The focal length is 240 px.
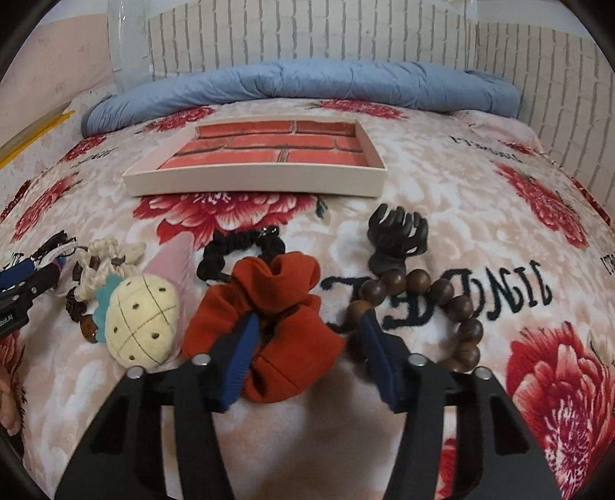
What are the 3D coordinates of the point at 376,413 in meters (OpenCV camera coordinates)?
(0.036, 0.085, 0.101)

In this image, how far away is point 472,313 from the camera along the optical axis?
131mm

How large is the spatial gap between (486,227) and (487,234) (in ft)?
0.036

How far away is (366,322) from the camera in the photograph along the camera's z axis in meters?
0.110

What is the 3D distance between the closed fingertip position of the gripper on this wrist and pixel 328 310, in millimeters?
28

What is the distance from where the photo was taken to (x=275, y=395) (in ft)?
0.296

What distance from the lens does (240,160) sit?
12.32 inches

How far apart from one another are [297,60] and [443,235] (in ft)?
2.952

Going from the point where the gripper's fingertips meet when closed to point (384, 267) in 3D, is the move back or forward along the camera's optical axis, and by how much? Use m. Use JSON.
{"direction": "forward", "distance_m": 0.047}

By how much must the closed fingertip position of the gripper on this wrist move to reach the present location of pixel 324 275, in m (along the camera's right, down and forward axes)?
(0.011, -0.019, 0.048)

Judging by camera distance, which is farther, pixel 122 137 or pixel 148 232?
pixel 122 137

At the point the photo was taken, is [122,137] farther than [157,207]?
Yes

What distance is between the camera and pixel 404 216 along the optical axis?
0.539 ft

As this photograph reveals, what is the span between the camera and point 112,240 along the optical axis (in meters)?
0.166

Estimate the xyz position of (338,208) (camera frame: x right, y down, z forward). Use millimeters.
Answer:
(31, -46, 241)

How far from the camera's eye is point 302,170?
0.752ft

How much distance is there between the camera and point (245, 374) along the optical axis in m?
0.086

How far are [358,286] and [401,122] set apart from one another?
1.699 ft

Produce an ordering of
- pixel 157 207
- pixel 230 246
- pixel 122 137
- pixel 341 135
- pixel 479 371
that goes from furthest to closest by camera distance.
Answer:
pixel 122 137 → pixel 341 135 → pixel 157 207 → pixel 230 246 → pixel 479 371

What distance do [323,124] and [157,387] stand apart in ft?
1.500

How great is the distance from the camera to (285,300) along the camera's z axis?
4.32 inches

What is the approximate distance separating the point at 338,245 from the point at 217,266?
0.101 metres

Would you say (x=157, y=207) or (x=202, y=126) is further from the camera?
(x=202, y=126)

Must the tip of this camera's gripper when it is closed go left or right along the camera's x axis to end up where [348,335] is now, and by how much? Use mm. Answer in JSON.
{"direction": "right", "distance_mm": 24}

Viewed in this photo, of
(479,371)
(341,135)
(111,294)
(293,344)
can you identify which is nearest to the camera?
(479,371)

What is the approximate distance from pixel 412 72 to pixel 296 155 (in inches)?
29.24

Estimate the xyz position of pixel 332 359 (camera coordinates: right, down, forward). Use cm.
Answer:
(1.1, 4.9, 10.0)
